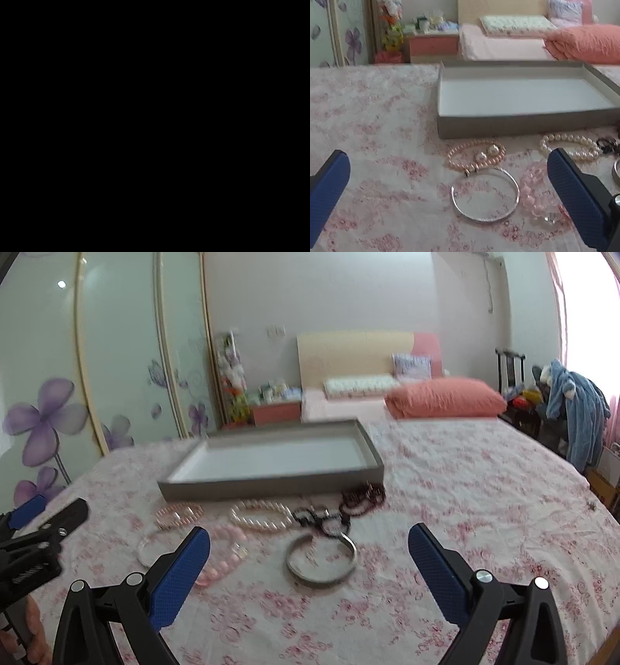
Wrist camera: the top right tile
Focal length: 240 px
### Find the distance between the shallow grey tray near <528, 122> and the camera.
311 mm

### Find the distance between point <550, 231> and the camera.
200 mm

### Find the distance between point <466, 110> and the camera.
374 mm

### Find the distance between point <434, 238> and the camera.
196 mm

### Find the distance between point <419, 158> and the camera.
285 mm

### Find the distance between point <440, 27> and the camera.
2069 mm

